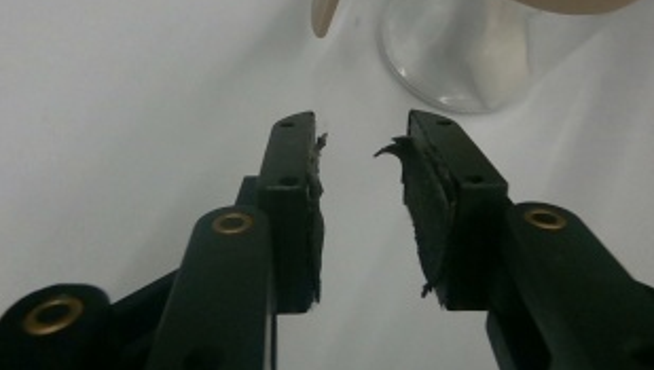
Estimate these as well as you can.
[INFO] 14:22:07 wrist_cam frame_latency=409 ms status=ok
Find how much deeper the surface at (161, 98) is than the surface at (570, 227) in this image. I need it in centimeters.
11.5 cm.
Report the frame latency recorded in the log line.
The recorded frame latency is 409 ms.
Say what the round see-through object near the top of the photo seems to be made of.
It seems to be made of clear glass or plastic.
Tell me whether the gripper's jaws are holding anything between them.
No, the gap is empty.
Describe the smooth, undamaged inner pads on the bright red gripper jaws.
The gripper jaws are black rather than red, and their inner pads look ragged and torn.
